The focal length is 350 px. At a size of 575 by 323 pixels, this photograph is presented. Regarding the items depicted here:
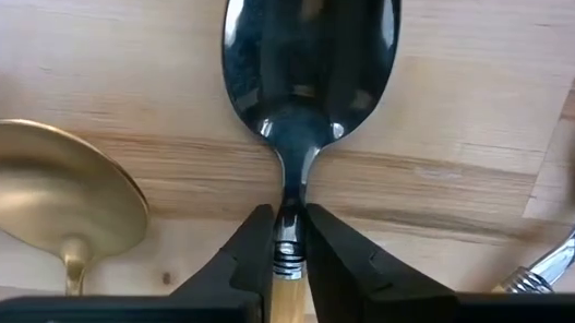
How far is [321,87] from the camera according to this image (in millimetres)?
91

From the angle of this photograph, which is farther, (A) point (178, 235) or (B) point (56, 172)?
(A) point (178, 235)

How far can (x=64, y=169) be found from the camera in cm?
8.2

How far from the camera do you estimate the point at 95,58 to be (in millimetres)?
90

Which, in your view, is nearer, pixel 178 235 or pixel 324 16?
pixel 324 16

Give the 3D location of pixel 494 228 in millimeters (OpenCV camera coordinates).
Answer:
(64, 21, 114)

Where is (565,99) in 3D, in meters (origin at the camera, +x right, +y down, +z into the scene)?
(0.077, -0.017, 0.103)

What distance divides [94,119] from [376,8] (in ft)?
0.26

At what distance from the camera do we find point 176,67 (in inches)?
3.63

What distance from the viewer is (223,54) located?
0.09 m

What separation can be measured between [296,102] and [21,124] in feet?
0.21

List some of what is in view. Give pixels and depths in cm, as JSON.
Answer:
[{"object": "all-gold thin-handled spoon", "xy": [49, 204], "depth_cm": 8.9}]

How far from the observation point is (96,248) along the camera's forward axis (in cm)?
10.0

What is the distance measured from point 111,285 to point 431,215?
0.10 metres

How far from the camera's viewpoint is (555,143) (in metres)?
0.11

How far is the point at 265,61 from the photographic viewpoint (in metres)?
0.09

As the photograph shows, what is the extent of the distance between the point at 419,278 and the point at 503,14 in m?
0.07
